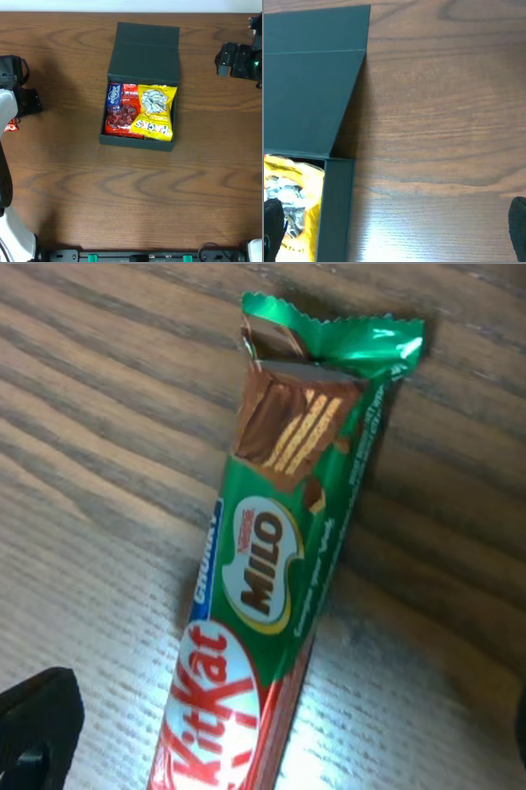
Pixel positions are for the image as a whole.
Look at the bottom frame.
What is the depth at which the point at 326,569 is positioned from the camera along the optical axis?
103 mm

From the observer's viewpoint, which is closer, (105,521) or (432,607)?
(432,607)

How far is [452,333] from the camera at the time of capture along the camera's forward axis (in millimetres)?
104

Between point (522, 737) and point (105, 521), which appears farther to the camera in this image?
point (105, 521)

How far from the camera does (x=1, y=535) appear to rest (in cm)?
13.8

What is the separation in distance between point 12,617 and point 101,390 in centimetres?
6.9

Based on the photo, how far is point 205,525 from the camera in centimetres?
12.2

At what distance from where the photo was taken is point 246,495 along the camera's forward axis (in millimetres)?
98

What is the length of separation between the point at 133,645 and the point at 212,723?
0.038 m

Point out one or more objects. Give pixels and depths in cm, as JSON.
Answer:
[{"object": "green-and-red KitKat Milo bar", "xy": [282, 556], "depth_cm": 9.7}]

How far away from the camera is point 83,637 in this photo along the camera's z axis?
0.133 m

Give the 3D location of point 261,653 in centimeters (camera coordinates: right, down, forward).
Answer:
(0.0, 2.6, 9.9)

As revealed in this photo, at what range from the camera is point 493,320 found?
102 mm

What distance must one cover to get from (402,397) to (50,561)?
102mm

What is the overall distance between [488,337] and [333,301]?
36 millimetres

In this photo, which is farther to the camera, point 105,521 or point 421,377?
point 105,521

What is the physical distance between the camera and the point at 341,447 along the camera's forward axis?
0.095 meters

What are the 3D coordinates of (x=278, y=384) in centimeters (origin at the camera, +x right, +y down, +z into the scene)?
(0.3, -2.9, 9.5)
